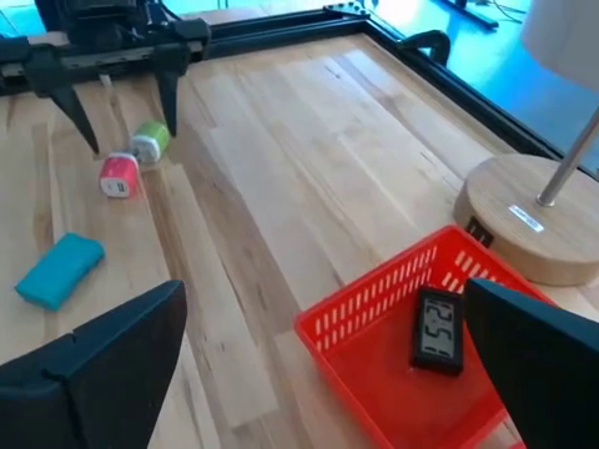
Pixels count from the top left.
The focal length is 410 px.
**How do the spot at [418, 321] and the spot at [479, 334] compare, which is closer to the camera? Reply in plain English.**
The spot at [479, 334] is nearer the lens.

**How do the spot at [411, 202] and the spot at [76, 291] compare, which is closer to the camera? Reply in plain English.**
The spot at [76, 291] is nearer the lens.

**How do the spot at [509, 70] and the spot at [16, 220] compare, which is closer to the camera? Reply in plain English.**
The spot at [16, 220] is nearer the lens.

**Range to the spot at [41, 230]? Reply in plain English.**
The depth is 0.365 m.

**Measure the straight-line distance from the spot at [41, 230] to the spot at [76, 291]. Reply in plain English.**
Around 0.085 m, point to point.

